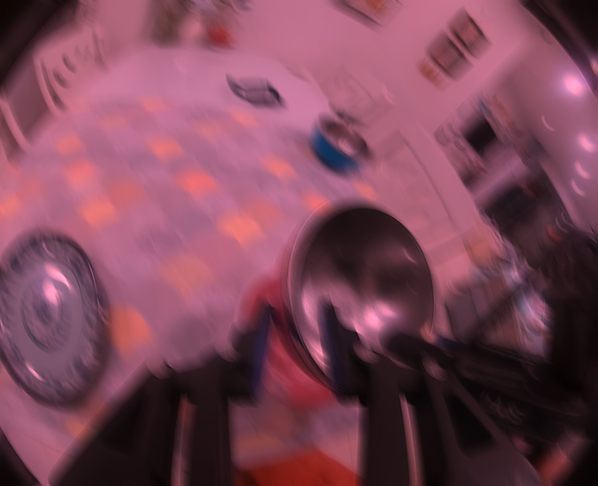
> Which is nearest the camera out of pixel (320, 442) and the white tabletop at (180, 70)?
Pixel (320, 442) is in front.
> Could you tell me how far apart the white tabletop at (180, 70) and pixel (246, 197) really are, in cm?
Best guess: 51.5 centimeters.
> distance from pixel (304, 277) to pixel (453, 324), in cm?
Somewhere around 215.0 centimeters.
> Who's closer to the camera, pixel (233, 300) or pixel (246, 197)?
It's pixel (233, 300).
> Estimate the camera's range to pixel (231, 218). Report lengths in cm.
That's 28.0 centimeters.
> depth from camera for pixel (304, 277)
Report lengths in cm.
Somewhere near 15.9 centimeters.
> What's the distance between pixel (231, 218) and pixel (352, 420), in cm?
Just about 30.0 centimeters.
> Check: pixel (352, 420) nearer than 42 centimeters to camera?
yes
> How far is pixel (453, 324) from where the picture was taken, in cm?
I'd estimate 164.0 centimeters.
